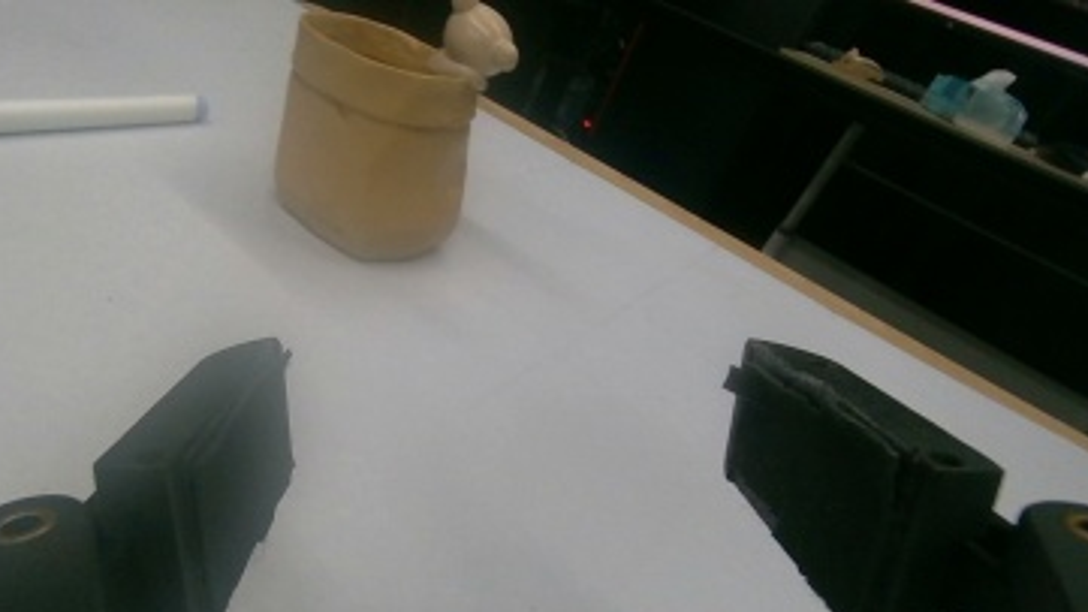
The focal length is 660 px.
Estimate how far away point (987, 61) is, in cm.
130.6
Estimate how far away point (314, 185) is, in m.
0.27
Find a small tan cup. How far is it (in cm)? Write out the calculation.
Position in the image: (372, 155)
Edges: (284, 125), (466, 155)
Size in pixels = √((466 − 284)² + (155 − 125)²) = 184 px
Physical size ≈ 7.4 cm
Depth = focal length × physical size / size in pixels = 660 × 7.4 / 184 = 26.5 cm
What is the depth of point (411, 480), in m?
0.19
